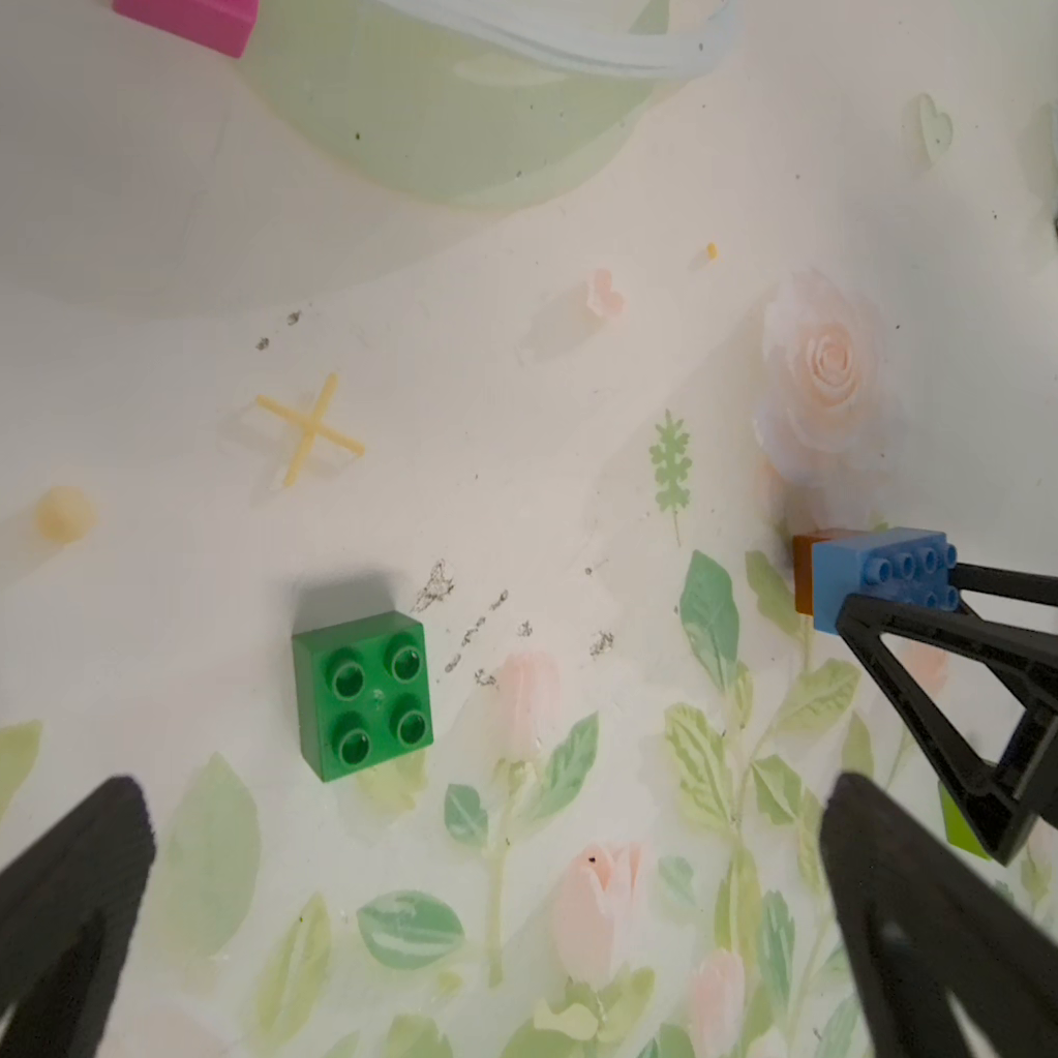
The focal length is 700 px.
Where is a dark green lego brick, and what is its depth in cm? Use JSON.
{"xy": [359, 662], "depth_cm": 17.9}
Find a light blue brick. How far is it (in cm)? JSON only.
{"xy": [897, 563], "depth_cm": 26.7}
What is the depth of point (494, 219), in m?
0.231
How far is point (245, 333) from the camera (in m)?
0.189
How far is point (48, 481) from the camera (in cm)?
16.5
